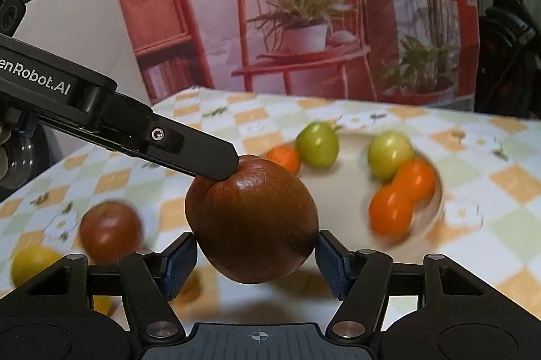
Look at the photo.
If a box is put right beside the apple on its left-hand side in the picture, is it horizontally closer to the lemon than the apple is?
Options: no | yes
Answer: yes
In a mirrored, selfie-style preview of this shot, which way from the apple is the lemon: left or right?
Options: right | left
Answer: right
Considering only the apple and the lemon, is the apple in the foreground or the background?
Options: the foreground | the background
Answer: the foreground
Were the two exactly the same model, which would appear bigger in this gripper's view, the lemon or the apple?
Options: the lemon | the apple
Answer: the apple
